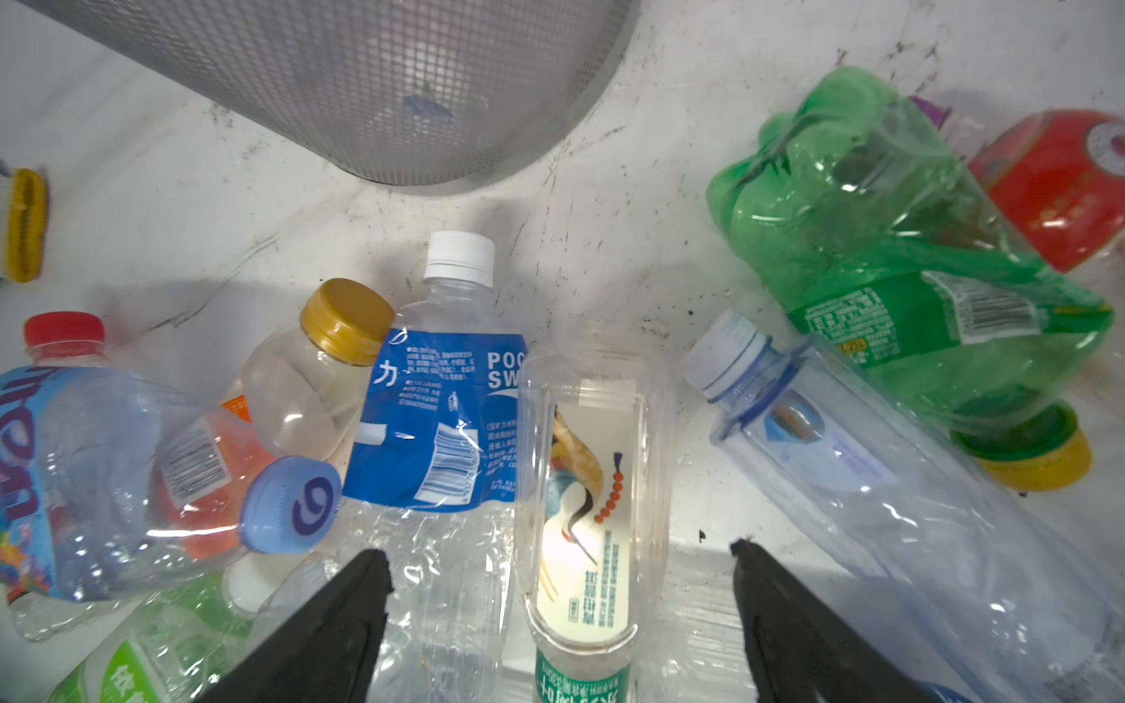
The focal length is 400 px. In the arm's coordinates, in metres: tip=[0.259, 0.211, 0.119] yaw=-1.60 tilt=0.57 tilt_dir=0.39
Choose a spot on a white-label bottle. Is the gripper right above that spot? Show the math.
White-label bottle: pixel (585, 487)
Going straight down, the gripper lands at: (581, 508)
Offset right in the picture ≈ 0.002 m
Offset up in the picture ≈ 0.007 m
Picture right, in the arm's axes = (cos(yaw), sin(yaw)) = (cos(-1.60), sin(-1.60)) = (-0.029, -1.000)
Picture up, in the arm's axes = (-sin(yaw), cos(yaw)) = (1.000, -0.029)
Move = offset right × picture right + offset up × picture up = 0.002 × (-0.029, -1.000) + 0.007 × (1.000, -0.029) = (0.007, -0.002) m
New position = tip + move = (0.259, 0.211) + (0.007, -0.002) = (0.266, 0.209) m
Distance to move = √(0.007² + (-0.002)²) = 0.007 m
Lined up (within 0.02 m)? 0.007 < 0.02, so yes
